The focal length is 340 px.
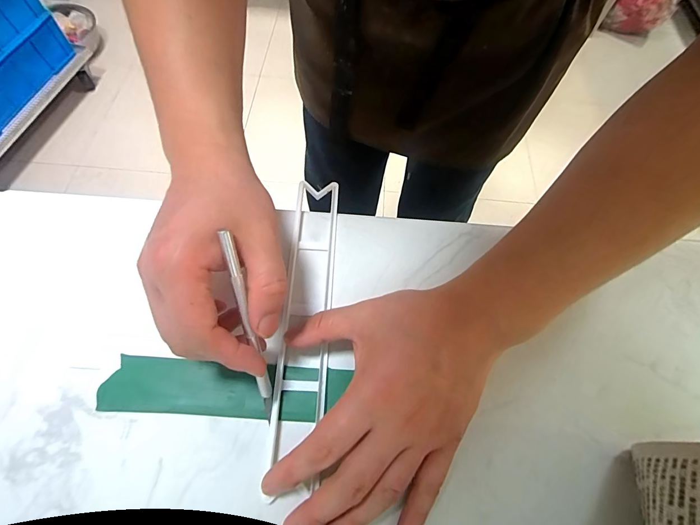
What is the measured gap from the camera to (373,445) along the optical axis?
19.3 cm

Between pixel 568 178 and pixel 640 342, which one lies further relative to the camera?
pixel 640 342

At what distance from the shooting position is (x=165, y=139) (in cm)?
23.2

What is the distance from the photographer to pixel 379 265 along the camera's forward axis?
284mm

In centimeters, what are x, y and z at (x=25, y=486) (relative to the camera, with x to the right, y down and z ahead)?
(-20.6, 14.3, 21.6)

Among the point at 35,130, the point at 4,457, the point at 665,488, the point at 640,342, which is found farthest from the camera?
the point at 35,130

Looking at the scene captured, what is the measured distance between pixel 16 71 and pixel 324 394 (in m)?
1.750

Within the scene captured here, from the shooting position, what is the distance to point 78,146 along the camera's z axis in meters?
1.381

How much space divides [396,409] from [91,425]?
206mm

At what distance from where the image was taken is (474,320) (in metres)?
0.205

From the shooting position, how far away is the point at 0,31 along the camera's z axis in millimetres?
1170

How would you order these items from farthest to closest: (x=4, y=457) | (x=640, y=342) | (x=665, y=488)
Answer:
(x=640, y=342) > (x=4, y=457) > (x=665, y=488)

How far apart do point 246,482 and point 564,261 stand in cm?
24.1

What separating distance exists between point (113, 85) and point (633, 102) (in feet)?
6.390

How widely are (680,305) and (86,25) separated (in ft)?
7.543

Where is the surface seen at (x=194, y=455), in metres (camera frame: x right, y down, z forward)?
(-0.103, 0.127, 0.225)

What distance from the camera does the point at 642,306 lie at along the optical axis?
27.6 centimetres

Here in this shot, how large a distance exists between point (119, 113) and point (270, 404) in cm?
177.2

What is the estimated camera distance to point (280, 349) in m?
0.250

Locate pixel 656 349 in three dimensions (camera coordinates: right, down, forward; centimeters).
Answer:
(23.4, 6.7, 26.0)

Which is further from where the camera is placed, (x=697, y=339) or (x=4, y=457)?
(x=697, y=339)

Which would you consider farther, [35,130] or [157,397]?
[35,130]

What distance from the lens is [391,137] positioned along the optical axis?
515 millimetres
